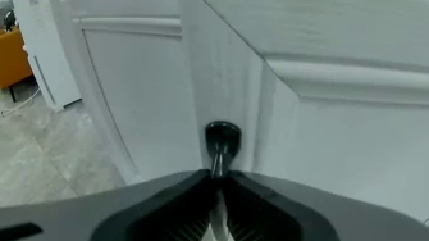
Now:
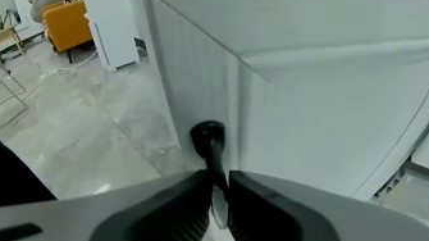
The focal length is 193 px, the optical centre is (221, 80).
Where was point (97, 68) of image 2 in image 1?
[43, 108]
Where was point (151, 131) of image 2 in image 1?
[109, 188]
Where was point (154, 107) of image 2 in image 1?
[109, 155]
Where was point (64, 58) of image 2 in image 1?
[7, 96]
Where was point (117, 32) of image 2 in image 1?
[60, 65]
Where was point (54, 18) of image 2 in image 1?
out of view
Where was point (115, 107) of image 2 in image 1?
[64, 158]
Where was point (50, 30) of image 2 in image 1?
out of view
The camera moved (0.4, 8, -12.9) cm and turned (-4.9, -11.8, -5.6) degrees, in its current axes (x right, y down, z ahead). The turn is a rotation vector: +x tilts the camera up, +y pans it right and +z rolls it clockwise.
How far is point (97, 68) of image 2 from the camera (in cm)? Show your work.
In image 1: (43, 108)
Lens distortion: too large to triangulate
Estimated depth ≈ 146.1 cm
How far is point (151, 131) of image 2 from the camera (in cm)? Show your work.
In image 1: (109, 188)
Lens distortion: too large to triangulate
Estimated depth ≈ 86.6 cm
